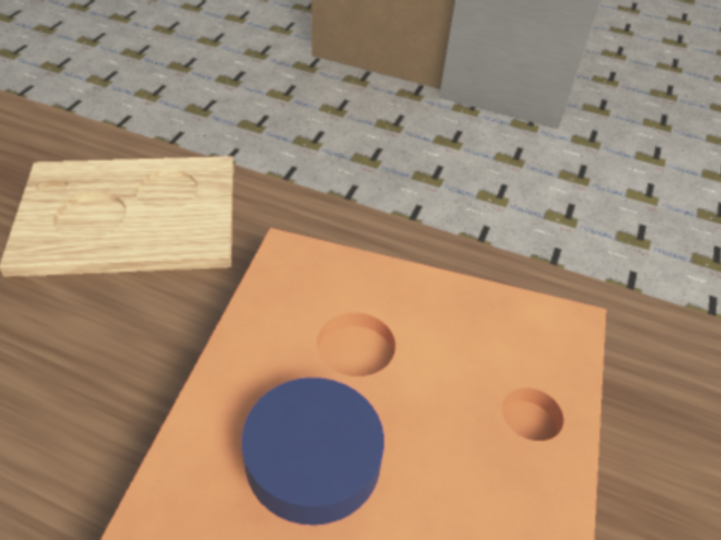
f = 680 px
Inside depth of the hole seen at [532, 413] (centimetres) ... 1.1 cm
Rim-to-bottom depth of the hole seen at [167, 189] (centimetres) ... 0.3 cm
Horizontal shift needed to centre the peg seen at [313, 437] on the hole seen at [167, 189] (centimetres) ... 20.7 cm
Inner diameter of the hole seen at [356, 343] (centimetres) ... 3.6 cm
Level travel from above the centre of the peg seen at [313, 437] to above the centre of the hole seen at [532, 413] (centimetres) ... 9.6 cm
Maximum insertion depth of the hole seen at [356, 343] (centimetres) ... 1.1 cm
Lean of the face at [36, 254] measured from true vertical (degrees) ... 90°
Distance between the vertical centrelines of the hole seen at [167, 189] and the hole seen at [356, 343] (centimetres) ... 16.9 cm
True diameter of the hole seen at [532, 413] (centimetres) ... 2.6 cm
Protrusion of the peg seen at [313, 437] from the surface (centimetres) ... 1.7 cm
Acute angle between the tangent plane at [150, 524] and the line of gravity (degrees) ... 90°
